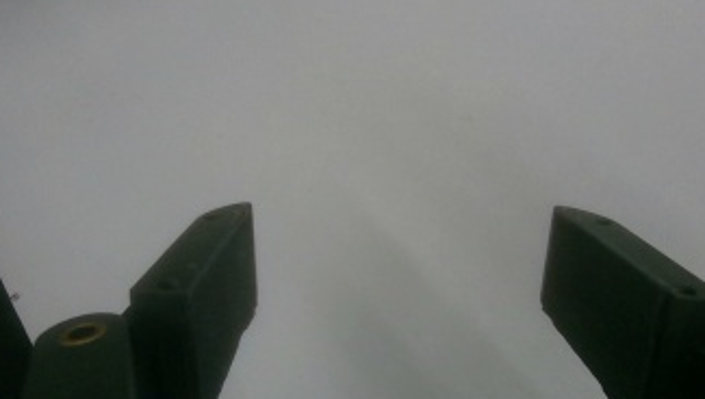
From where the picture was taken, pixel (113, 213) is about 198 millimetres away.
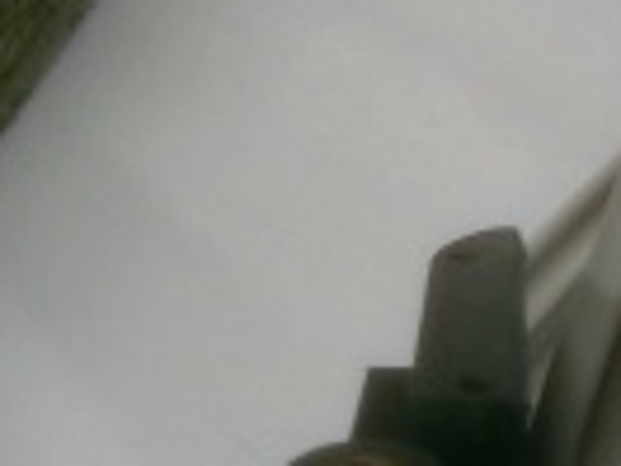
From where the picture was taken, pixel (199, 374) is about 224 millimetres away.
